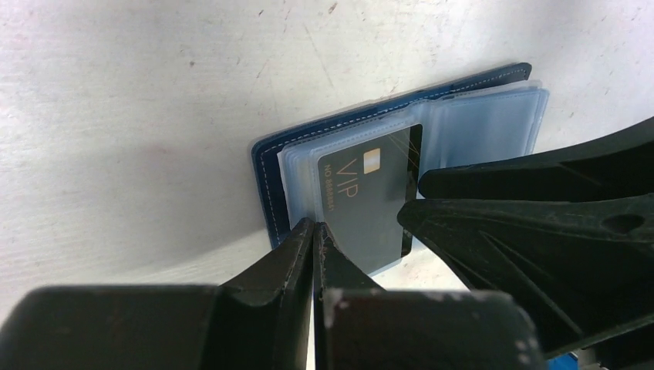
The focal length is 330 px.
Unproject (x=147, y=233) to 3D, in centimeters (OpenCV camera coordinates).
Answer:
(-6.8, 1.7, 12.8)

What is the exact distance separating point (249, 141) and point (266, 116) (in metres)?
0.012

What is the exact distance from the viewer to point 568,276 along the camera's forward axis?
0.119m

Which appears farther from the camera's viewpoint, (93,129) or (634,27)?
(634,27)

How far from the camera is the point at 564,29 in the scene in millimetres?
187

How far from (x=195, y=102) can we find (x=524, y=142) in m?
0.164

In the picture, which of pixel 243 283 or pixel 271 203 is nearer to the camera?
pixel 243 283

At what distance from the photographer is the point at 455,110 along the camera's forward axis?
6.26 inches

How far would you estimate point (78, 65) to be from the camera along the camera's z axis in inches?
3.62

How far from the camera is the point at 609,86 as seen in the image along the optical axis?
0.246 metres

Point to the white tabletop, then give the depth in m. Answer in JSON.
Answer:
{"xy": [139, 92], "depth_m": 0.103}

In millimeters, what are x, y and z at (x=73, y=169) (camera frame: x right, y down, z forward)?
(-79, -6, 104)

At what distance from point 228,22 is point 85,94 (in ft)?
0.155

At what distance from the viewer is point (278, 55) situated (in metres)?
0.117

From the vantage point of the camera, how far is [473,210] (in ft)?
0.430

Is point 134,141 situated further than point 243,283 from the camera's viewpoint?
Yes

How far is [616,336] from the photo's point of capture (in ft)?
0.394

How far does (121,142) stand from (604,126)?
1.138ft
